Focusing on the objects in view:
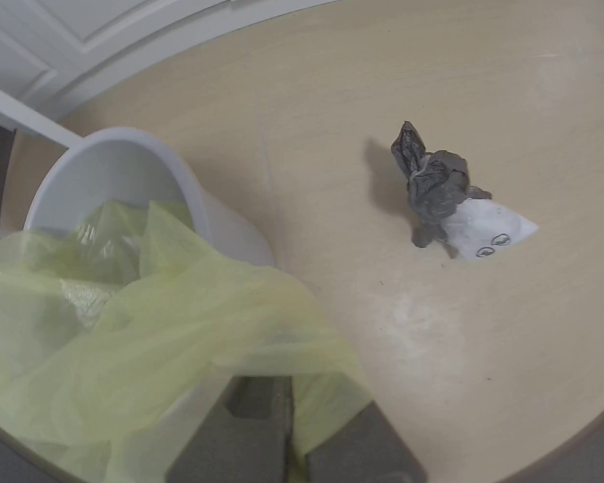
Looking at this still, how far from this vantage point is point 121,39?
0.34 meters

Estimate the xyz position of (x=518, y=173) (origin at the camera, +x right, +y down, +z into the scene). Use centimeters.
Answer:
(35.1, -9.2, 32.2)

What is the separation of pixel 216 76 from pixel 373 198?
0.39m

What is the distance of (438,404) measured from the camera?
0.32 m

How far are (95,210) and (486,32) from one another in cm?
73.8

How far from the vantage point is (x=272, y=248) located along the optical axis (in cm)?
37.4

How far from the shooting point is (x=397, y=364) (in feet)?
1.09

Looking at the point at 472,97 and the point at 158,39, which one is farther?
the point at 158,39

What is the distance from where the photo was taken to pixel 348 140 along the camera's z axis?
0.37 m

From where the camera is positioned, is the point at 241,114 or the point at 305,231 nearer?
the point at 305,231

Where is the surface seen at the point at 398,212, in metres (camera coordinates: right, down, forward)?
(0.139, -0.039, 0.350)

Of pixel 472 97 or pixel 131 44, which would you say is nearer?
pixel 472 97

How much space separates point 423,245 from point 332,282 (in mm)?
135

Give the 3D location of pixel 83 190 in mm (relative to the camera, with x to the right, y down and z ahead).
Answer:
(-214, -40, 191)

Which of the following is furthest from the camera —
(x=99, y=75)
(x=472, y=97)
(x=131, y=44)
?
(x=99, y=75)

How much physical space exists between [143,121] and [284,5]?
1.310ft

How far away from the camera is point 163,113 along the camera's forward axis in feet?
1.41

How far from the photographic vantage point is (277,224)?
0.38 metres

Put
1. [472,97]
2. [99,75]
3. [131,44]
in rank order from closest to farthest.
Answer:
[472,97]
[131,44]
[99,75]

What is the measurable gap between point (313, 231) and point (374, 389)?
0.800 feet

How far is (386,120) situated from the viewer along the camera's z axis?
1.187 ft

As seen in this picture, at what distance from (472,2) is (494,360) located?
723mm

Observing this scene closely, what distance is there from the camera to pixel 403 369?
332 millimetres
